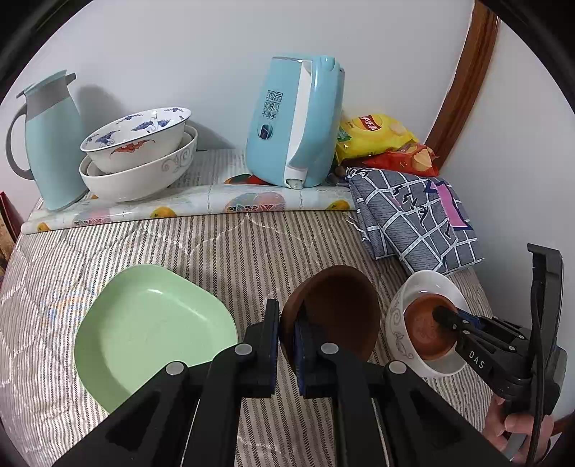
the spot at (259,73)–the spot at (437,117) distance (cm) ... 47.6
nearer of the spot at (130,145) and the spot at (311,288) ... spot at (311,288)
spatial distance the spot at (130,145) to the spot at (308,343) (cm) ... 27.1
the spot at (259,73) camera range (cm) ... 30.0
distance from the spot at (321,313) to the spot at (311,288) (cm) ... 3.1
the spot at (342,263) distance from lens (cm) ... 27.6
